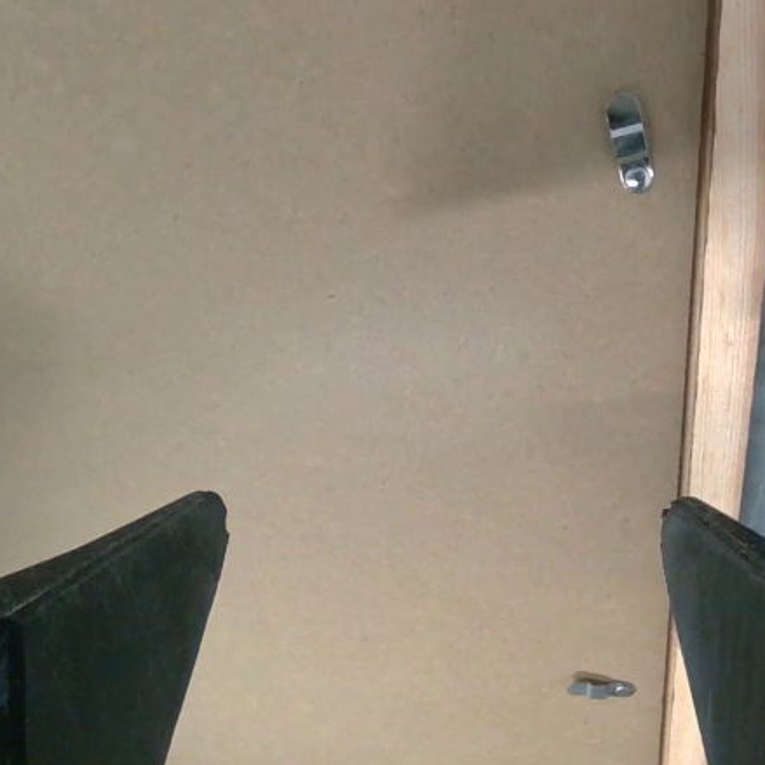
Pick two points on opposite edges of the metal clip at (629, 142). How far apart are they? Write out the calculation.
True size ≈ 2.4 cm
Edges: (619, 92), (640, 191)
Size in pixels = √((640 − 619)² + (191 − 92)²) = 101 px
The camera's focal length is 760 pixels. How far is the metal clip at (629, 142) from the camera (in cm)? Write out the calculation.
Depth = focal length × true size / size in pixels = 760 × 2.4 / 101 = 18.1 cm
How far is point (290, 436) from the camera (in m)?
0.261
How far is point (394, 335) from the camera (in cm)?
23.1
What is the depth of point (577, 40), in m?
0.179
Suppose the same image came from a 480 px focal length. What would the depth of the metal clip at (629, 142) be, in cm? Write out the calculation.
Depth = focal length × true size / size in pixels = 480 × 2.4 / 101 = 11.4 cm
